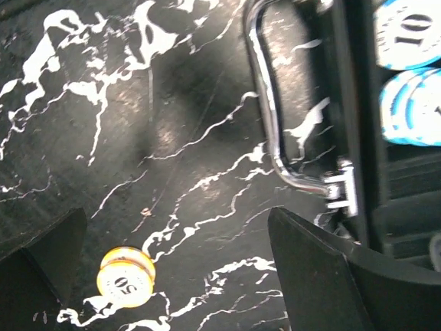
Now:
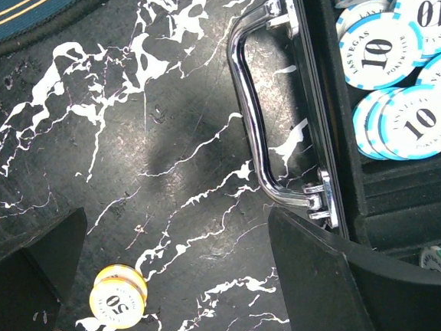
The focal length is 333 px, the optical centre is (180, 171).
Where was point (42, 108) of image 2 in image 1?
[36, 86]
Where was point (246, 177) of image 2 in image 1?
[258, 160]
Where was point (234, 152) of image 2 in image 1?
[247, 134]
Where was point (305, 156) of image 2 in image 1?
[322, 138]
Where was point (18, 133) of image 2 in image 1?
[11, 114]
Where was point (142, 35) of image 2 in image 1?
[146, 3]
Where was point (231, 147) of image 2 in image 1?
[244, 129]
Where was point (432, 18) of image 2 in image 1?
out of view
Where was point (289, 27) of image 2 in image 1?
[318, 1]
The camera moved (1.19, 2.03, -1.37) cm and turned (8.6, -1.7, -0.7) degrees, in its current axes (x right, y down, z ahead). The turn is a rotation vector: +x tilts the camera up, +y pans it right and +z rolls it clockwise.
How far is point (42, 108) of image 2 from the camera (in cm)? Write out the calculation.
Match in image 1: (36, 86)
Lens distortion: small
Corrected for the turn = (36, 86) rotated by (-8.6, 1.7, 0.7) degrees = (52, 137)
Shift in y = 137 − 108 = 29 px
Pixels from centre = 137 − 171 = -34 px
Depth = (focal length × move down − pixels from centre × move ahead) ÷ shift = (333 × 2.03 − (-34) × (-1.37)) ÷ 29 = (675.99 − 46.58) ÷ 29 = 629.41 ÷ 29 = 21.7 cm
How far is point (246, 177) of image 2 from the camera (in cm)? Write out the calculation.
Match in image 1: (258, 160)
Lens distortion: small
Corrected for the turn = (258, 160) rotated by (-8.6, 1.7, 0.7) degrees = (269, 211)
Shift in y = 211 − 177 = 34 px
Pixels from centre = 211 − 171 = 40 px
Depth = (focal length × move down − pixels from centre × move ahead) ÷ shift = (333 × 2.03 − 40 × (-1.37)) ÷ 34 = (675.99 − (-54.8)) ÷ 34 = 730.79 ÷ 34 = 21.5 cm
